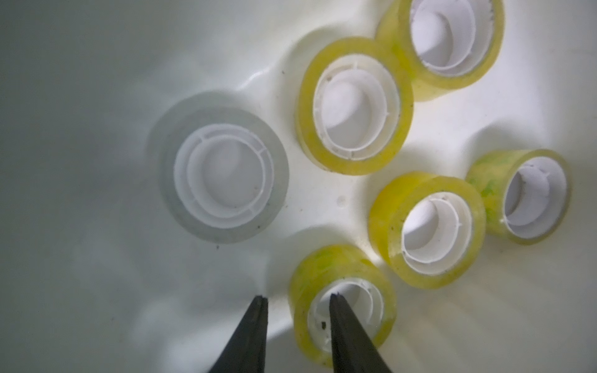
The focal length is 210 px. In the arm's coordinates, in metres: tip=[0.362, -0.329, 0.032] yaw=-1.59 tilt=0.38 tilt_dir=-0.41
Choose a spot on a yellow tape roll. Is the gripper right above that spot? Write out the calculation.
Yellow tape roll: at (355, 86)
Spot straight below the gripper: (298, 303)
Gap right in the image ≈ 0.029 m
Gap up in the image ≈ 0.093 m
Image right, in the arm's axes = (cos(yaw), sin(yaw)) = (cos(-1.59), sin(-1.59)) = (-0.019, -1.000)
Image up, in the arm's axes = (-sin(yaw), cos(yaw)) = (1.000, -0.019)
Move = gap right · image right + gap up · image up = 0.029 · (-0.019, -1.000) + 0.093 · (1.000, -0.019) = (0.092, -0.031) m
Goal = tip + move = (0.362, -0.329) + (0.092, -0.031) = (0.454, -0.360) m
Length of the move = √(0.092² + (-0.031)²) = 0.097 m
Lined up (within 0.02 m)? 0.097 ≥ 0.02, so no
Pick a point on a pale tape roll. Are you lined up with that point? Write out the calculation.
Pale tape roll: at (430, 251)
Spot straight below the gripper: (298, 303)
Gap right in the image ≈ 0.073 m
Gap up in the image ≈ 0.015 m
Image right, in the arm's axes = (cos(yaw), sin(yaw)) = (cos(-1.59), sin(-1.59)) = (-0.019, -1.000)
Image up, in the arm's axes = (-sin(yaw), cos(yaw)) = (1.000, -0.019)
Move = gap right · image right + gap up · image up = 0.073 · (-0.019, -1.000) + 0.015 · (1.000, -0.019) = (0.014, -0.073) m
Goal = tip + move = (0.362, -0.329) + (0.014, -0.073) = (0.376, -0.402) m
Length of the move = √(0.014² + (-0.073)²) = 0.074 m
Lined up (within 0.02 m)? 0.074 ≥ 0.02, so no
